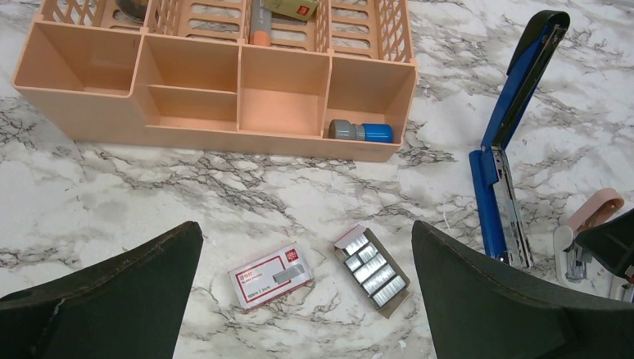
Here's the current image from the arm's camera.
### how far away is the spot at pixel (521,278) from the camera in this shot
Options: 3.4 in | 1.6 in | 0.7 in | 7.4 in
3.4 in

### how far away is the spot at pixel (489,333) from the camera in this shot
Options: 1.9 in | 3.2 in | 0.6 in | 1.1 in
3.2 in

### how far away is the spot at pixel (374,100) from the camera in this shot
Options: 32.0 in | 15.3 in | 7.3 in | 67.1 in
15.3 in

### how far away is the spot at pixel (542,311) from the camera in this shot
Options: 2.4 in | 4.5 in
2.4 in

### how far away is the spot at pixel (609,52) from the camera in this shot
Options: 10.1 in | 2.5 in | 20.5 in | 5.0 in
20.5 in

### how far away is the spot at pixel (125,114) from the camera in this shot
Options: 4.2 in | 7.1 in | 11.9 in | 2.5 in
11.9 in

